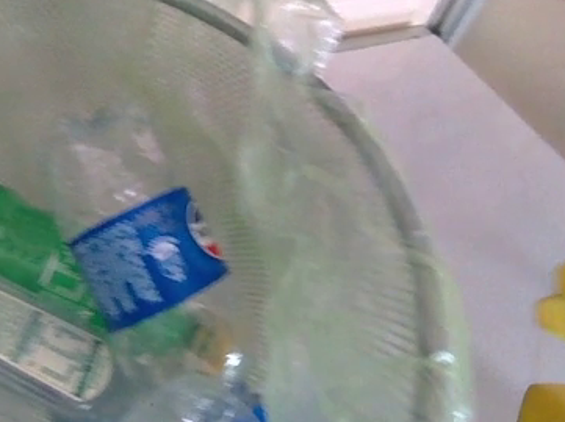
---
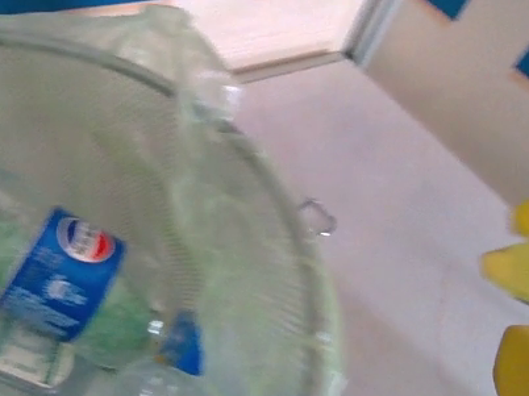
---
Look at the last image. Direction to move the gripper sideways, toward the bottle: left.
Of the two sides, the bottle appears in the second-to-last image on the left.
